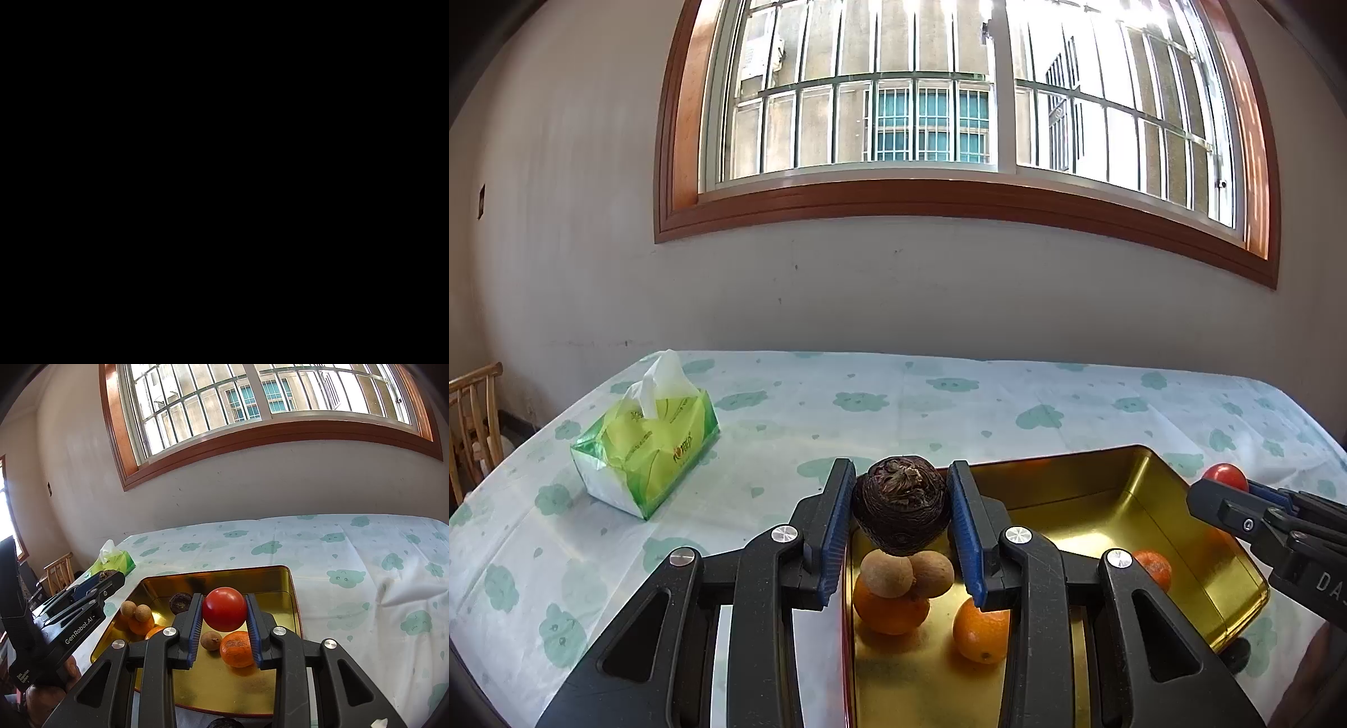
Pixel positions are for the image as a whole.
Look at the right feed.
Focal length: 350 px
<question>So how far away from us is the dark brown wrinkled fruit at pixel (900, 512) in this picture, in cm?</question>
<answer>10.3 cm</answer>
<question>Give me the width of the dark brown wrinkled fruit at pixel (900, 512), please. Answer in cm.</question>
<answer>3.3 cm</answer>
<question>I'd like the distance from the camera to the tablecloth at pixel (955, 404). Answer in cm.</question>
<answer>40.0 cm</answer>
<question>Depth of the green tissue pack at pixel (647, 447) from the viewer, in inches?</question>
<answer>8.6 in</answer>
